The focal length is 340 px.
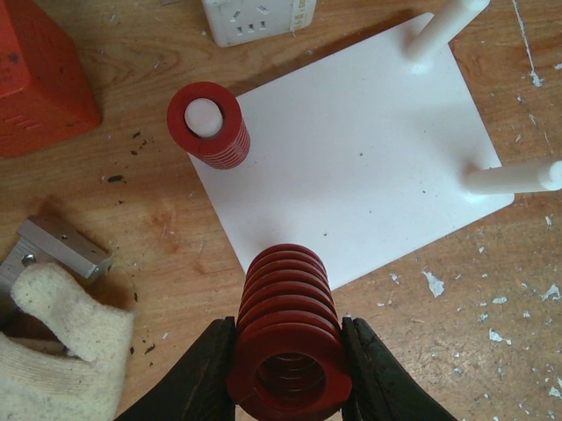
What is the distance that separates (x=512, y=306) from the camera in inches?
8.38

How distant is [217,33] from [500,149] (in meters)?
0.182

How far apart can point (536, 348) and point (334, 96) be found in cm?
20.2

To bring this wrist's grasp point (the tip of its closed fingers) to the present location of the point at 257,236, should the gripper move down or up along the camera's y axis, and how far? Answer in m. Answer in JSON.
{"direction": "up", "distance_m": 0.022}

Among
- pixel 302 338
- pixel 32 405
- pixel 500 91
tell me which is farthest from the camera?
pixel 500 91

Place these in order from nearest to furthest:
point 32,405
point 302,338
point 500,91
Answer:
point 302,338, point 32,405, point 500,91

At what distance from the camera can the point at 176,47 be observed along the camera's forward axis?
201mm

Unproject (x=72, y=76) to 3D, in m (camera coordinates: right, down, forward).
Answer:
(-0.113, -0.073, 0.178)

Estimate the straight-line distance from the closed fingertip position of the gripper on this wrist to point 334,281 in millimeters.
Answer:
103

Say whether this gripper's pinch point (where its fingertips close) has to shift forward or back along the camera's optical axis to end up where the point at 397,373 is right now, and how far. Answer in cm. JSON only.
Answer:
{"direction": "back", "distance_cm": 3.4}

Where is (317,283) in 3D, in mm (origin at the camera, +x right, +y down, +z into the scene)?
(9, 21, 103)

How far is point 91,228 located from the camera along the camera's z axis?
20.0 cm

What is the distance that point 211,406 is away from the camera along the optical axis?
0.217 ft

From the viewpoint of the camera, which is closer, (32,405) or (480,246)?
(32,405)

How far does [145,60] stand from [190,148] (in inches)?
4.03

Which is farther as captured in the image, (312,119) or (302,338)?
(312,119)

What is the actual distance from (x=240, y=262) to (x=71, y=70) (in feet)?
0.454

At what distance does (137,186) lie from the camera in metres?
0.201

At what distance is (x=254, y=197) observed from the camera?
0.623 ft

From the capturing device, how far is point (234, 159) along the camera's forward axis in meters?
0.167

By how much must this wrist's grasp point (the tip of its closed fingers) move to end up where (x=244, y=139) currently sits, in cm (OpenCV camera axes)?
(-2.1, -6.9, 6.6)

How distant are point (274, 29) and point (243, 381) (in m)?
0.181

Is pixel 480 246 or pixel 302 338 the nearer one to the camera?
pixel 302 338

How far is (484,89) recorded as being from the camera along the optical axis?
0.689 ft

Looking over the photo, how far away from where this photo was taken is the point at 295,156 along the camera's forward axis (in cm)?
19.1

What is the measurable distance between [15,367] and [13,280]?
0.048 m

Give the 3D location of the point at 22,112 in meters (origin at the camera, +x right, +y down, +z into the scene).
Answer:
(-0.120, -0.046, 0.154)
